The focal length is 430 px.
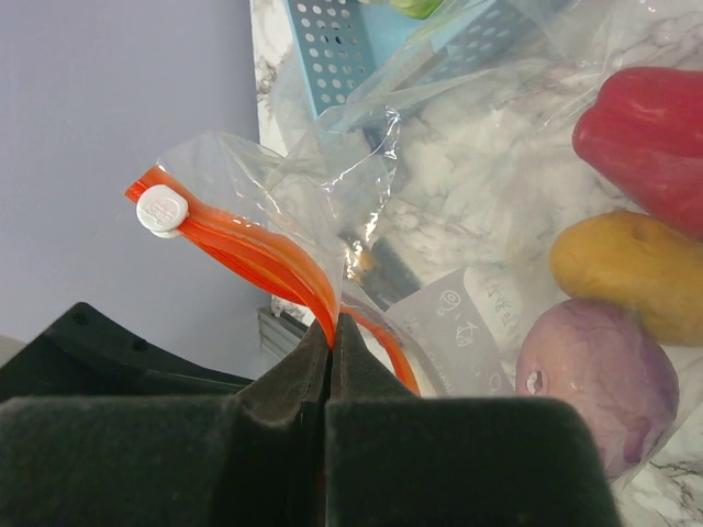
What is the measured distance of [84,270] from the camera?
0.62 meters

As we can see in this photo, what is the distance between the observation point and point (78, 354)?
208 millimetres

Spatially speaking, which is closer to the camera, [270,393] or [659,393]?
[270,393]

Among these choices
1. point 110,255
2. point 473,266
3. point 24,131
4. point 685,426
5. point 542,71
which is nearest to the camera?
point 685,426

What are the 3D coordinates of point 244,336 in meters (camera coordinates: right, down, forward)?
(-0.204, 0.131, 0.801)

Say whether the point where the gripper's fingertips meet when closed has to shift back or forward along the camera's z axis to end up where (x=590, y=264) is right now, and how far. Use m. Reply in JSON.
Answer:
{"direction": "forward", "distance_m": 0.064}

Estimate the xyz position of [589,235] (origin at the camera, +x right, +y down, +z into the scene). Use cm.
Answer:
(11.9, -1.5, 21.7)

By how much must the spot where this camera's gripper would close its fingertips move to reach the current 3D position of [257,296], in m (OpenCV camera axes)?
(-0.172, 0.038, 0.647)

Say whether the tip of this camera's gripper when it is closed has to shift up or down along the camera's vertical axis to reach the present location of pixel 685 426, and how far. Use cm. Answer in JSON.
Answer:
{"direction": "down", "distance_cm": 7.9}

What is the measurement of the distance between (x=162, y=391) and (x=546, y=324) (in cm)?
19.0

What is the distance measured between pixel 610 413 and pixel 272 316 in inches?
25.63

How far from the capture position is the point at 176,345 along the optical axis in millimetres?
729

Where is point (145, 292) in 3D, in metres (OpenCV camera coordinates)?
(-0.331, 0.042, 0.681)

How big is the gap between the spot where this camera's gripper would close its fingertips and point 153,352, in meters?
0.12

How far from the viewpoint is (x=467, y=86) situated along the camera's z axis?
0.35 meters

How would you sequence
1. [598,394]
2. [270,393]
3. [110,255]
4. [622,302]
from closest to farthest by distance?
1. [270,393]
2. [598,394]
3. [622,302]
4. [110,255]

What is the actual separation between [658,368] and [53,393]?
270 mm

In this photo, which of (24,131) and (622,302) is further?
(24,131)

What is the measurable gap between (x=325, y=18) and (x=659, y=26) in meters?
0.28

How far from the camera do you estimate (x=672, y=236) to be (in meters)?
0.20

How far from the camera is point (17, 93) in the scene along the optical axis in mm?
539

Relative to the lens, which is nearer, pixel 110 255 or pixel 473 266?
pixel 473 266

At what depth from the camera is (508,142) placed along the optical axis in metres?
0.33

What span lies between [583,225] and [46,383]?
0.27 metres

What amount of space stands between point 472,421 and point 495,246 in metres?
0.34

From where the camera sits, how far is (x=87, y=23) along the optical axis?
1.848ft

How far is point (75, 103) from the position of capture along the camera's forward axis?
57.4 centimetres
